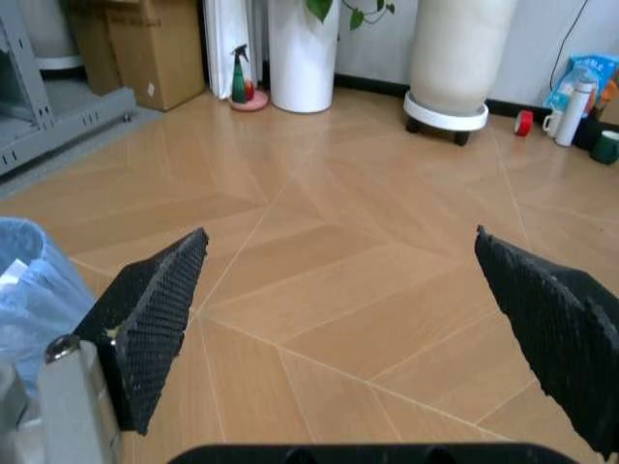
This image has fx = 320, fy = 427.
Q: the depth at pixel 425,420? A rough figure will do.
A: Around 0.6 m
Q: Tell me the distance from the viewpoint to pixel 269,174. A rough figure will do.
A: Around 1.2 m
Q: Find the depth of pixel 57,150. A rough figure will do.
A: Around 1.2 m
Q: distance pixel 398,391 and pixel 166,63
A rough figure will do.
A: Around 1.6 m
Q: Are the camera and pixel 398,391 less than 0.3 m apart? Answer yes or no.
A: No
Q: Depth estimate for pixel 166,63, please. A rough figure will do.
A: Around 1.6 m
Q: Is pixel 82,161 nearer than 1.8 m to the camera or not? Answer yes or no.
A: Yes
